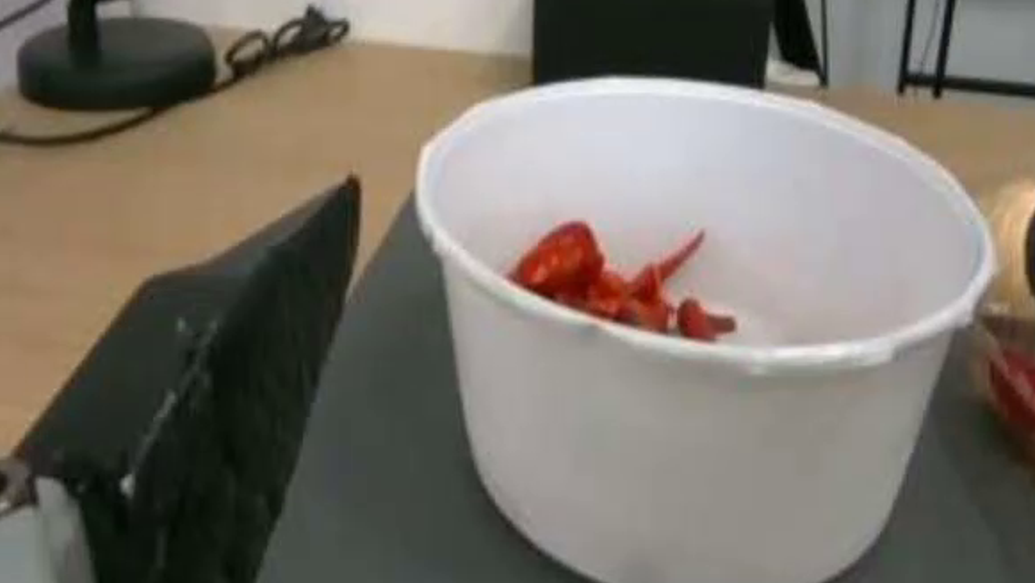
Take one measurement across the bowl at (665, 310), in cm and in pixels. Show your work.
Real span ≈ 21.6 cm
Endpoints: (559, 561), (758, 93)
Apparent span = √((758 − 559)² + (561 − 93)²) = 509 px
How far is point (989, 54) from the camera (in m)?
3.006
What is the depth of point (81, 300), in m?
0.434
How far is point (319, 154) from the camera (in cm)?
60.7
